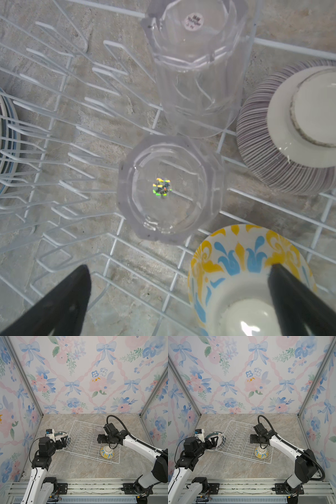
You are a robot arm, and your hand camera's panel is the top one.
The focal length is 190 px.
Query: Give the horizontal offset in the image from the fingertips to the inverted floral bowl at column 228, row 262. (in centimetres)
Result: right 4.2 cm
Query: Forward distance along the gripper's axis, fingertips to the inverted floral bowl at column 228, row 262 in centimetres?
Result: approx. 4.4 cm
